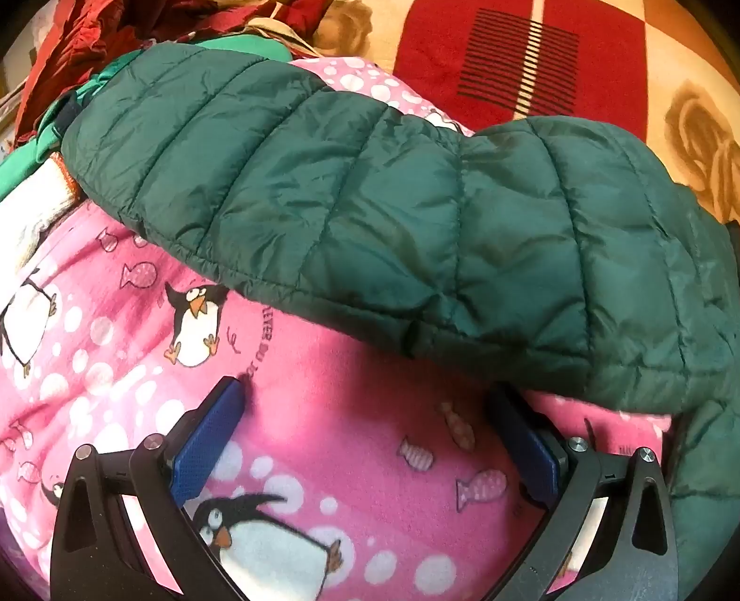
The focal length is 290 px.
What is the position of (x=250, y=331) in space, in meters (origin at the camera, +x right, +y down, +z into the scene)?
(-0.051, 0.013, 0.116)

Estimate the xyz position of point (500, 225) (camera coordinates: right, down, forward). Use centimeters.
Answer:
(4.4, -2.6, 9.0)

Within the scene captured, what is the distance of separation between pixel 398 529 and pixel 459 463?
3.0cm

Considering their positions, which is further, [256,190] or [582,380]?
[256,190]

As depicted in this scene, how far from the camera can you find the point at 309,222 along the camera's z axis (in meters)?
0.10

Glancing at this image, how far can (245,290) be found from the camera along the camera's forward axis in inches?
3.83

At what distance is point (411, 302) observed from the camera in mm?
84

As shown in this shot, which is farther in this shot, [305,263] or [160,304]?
[160,304]

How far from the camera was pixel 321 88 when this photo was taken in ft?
0.47

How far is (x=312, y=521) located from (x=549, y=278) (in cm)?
10.2

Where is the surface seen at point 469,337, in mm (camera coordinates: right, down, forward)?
(27, 10, 77)

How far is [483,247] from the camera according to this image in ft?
0.29

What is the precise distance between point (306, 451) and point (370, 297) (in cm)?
5.5

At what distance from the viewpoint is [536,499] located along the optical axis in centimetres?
6.0

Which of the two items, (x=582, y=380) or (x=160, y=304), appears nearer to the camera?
(x=582, y=380)

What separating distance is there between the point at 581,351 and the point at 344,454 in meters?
0.08

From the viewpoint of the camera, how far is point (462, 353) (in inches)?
3.09

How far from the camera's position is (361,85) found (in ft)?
0.59

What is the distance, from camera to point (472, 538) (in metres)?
0.07

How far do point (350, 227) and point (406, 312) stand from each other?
0.04 m

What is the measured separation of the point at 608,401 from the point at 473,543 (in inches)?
2.39

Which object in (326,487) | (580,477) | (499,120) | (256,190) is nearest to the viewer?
(580,477)

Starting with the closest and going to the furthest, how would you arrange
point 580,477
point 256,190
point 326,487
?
point 580,477 → point 326,487 → point 256,190
